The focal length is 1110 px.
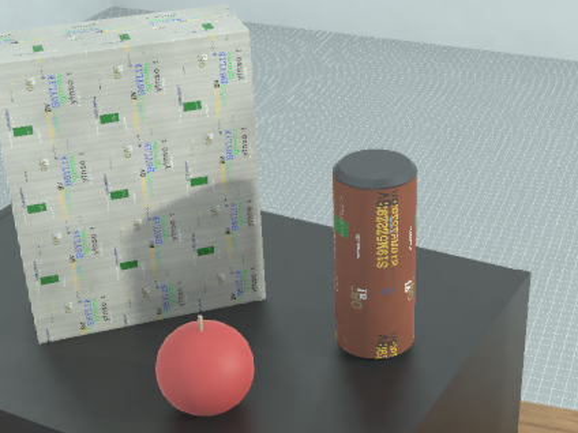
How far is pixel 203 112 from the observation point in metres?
0.731

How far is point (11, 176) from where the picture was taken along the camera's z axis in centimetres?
71.0

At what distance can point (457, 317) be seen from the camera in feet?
2.548

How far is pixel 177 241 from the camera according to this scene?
766 mm

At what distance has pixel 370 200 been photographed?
675 mm

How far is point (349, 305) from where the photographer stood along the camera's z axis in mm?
717

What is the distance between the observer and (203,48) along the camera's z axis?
2.335 feet
